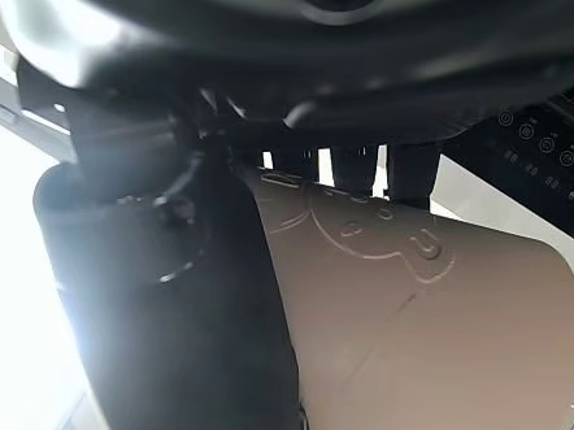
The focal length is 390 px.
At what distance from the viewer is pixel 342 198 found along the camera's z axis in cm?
10.2

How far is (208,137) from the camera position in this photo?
63 millimetres

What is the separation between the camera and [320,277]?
88mm

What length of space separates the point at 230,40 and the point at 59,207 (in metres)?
0.034

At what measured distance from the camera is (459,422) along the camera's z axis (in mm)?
86

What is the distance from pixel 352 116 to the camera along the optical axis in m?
0.066

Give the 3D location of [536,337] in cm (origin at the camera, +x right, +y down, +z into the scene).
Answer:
(5.9, 2.9, 8.8)

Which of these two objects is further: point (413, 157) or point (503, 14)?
point (413, 157)

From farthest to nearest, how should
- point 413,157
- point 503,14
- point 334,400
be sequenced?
point 413,157
point 334,400
point 503,14

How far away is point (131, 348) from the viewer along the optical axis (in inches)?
2.53

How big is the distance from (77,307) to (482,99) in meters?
0.072

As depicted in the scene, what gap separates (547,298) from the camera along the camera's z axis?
9.1 centimetres

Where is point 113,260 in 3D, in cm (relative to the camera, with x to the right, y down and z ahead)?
(-2.7, 0.7, 6.1)

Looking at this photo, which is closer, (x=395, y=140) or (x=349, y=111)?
(x=349, y=111)

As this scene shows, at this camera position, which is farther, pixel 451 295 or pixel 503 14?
pixel 451 295

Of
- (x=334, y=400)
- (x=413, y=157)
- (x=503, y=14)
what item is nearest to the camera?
(x=503, y=14)

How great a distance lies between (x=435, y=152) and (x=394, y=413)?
0.078 metres

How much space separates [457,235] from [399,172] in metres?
0.033

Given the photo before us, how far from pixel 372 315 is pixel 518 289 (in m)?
0.038

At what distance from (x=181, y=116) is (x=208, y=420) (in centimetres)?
5.2

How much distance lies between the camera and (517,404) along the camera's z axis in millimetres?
85

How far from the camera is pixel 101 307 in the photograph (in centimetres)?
6.3

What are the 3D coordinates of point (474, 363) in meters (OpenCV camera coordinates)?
(0.044, 0.035, 0.087)
